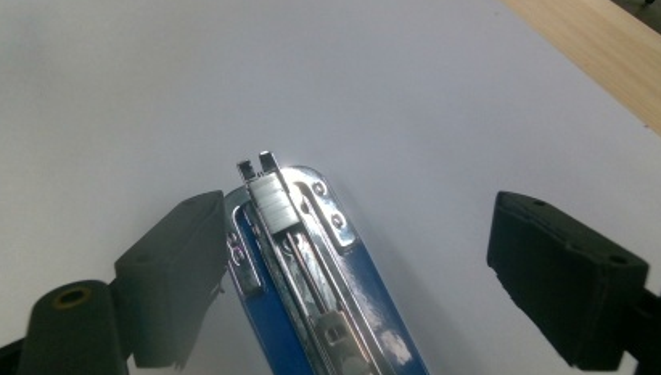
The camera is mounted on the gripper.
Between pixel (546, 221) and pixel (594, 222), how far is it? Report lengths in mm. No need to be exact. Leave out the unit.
116
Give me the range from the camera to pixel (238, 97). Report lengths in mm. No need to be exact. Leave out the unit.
203
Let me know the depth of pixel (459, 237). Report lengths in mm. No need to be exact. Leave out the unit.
163
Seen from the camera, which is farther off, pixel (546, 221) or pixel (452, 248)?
pixel (452, 248)
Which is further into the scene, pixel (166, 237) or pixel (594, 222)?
pixel (594, 222)
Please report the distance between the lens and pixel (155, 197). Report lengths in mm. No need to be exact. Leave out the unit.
174
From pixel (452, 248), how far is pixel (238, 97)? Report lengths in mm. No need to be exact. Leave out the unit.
142
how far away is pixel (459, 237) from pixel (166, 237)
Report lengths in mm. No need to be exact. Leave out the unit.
131
